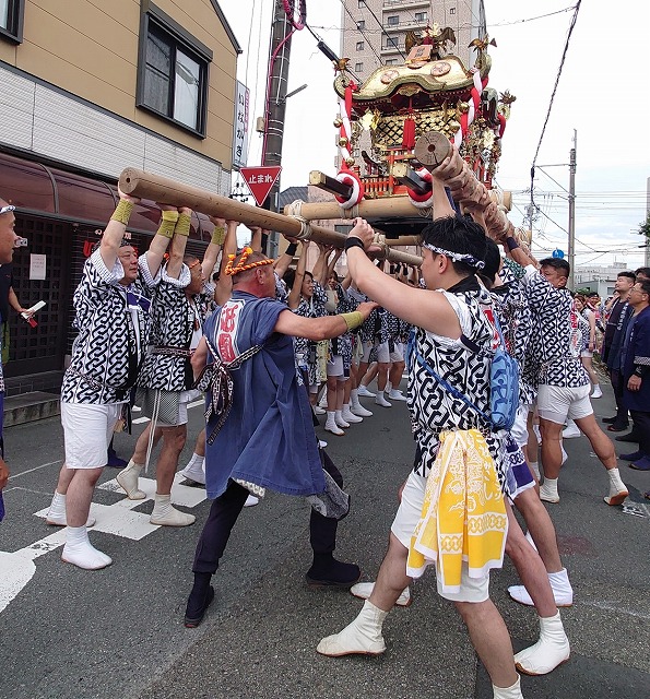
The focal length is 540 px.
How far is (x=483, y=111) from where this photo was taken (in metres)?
5.08

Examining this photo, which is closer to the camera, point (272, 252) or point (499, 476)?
point (499, 476)

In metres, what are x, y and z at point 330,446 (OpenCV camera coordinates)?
(0.06, 1.10, 6.19)

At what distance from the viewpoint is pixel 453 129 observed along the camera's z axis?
423 cm

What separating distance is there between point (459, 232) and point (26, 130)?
7.49 m

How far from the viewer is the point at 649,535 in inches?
158

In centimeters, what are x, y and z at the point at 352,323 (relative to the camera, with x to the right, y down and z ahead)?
(14, -13, 272)

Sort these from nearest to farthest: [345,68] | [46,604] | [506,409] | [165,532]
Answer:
[506,409] < [46,604] < [165,532] < [345,68]

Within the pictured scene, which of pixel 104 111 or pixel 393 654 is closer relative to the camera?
pixel 393 654

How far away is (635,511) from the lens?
4527mm

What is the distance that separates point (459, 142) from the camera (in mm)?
4180

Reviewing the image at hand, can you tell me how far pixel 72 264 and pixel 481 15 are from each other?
20.0 meters

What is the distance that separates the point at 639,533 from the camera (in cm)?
407

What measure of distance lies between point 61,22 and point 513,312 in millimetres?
7942

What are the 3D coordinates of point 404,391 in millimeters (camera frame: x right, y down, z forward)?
(1536, 810, 10477)

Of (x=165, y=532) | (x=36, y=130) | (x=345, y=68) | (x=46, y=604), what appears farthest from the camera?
(x=36, y=130)

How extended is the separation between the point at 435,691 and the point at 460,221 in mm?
1940

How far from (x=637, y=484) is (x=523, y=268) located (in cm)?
268

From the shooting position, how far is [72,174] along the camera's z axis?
8.12 meters

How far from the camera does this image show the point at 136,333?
3490mm

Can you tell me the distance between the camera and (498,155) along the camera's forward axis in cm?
612

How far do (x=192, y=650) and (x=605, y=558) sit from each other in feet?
8.95
